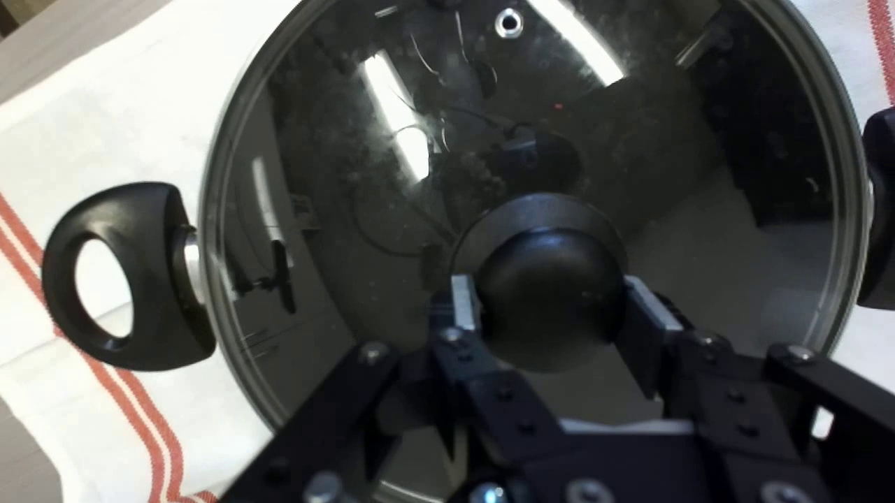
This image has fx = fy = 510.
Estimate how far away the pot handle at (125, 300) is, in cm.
21.1
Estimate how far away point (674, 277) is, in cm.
20.5
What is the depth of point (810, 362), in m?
0.12
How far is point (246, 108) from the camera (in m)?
0.19
